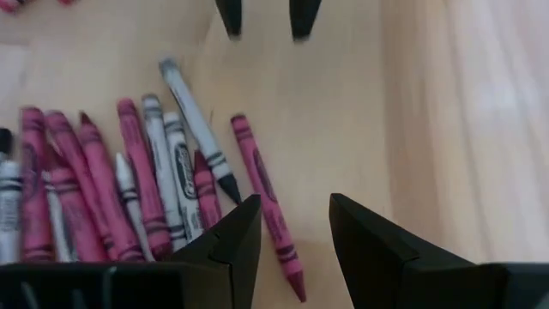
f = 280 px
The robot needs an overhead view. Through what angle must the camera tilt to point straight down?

22 deg

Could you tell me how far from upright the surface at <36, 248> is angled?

86 deg

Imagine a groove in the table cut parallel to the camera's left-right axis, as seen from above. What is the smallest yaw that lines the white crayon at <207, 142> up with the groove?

61 deg

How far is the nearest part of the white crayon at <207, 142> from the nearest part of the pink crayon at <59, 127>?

47 mm

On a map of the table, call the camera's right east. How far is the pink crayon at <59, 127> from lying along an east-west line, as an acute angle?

54 deg

